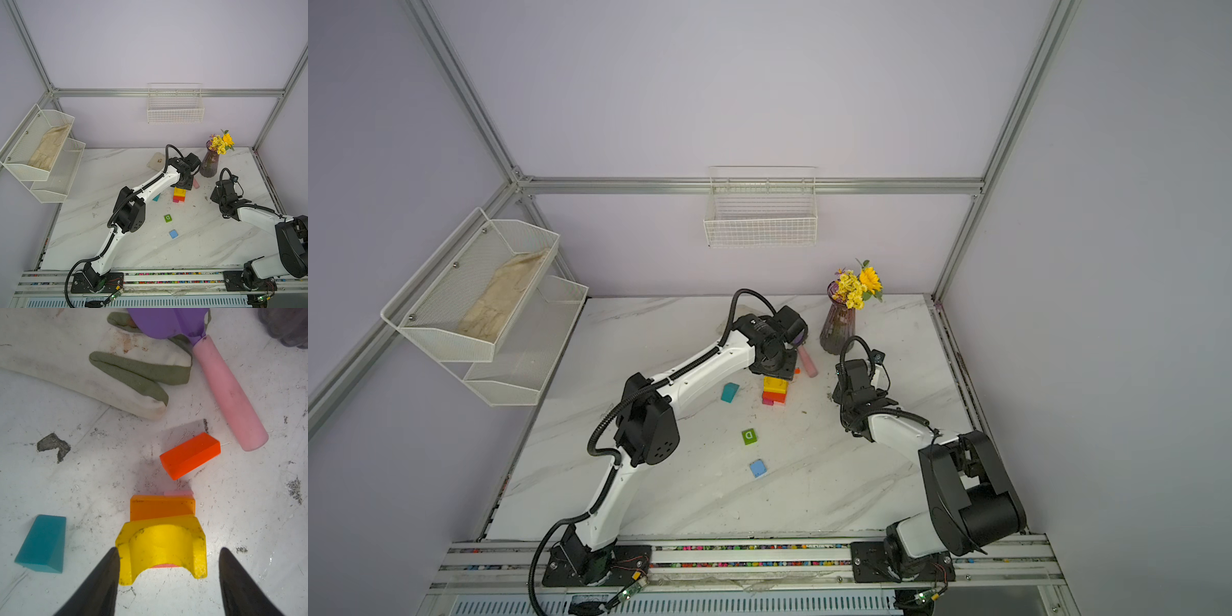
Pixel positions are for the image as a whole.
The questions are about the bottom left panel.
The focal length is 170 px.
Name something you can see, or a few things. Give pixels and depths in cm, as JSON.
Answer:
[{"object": "trowel", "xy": [230, 396], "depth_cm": 14.2}, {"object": "orange block", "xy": [161, 506], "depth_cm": 15.3}, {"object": "glove", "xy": [36, 348], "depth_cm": 16.9}, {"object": "teal block", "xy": [42, 544], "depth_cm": 17.6}, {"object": "loose red-orange block", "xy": [189, 456], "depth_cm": 14.9}, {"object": "yellow arch block", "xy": [161, 542], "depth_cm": 12.5}]

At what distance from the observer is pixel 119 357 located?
0.163 meters

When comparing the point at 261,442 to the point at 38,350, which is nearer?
the point at 261,442

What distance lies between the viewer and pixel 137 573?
0.389 feet

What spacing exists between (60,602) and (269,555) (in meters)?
0.234

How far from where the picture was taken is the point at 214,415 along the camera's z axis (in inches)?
6.76

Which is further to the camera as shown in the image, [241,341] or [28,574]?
[28,574]

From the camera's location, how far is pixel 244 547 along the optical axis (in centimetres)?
18.3

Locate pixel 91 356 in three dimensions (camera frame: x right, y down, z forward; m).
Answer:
(-0.057, -0.091, 0.166)

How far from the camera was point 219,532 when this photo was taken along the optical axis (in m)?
0.183

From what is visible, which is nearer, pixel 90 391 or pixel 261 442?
pixel 261 442

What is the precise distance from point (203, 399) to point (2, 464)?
21.2 centimetres

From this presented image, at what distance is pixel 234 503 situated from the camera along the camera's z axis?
179 mm

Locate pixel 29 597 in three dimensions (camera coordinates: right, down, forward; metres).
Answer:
(-0.132, 0.137, 0.203)

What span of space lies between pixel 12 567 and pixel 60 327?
9.03 inches

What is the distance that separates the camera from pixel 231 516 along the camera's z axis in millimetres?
180

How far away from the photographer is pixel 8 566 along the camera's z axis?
0.660 feet

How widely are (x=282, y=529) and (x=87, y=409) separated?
23.8 cm
